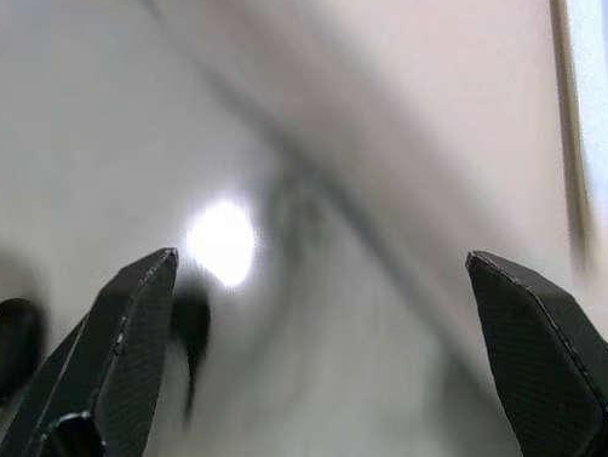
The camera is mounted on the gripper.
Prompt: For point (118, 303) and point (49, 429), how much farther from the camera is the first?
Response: 2.0cm

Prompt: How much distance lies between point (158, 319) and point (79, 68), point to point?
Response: 86.7cm

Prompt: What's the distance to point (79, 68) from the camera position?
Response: 82.2cm

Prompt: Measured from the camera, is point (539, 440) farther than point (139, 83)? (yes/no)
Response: no

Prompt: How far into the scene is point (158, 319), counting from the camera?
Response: 9.3cm

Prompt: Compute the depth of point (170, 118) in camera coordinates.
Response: 80.6cm

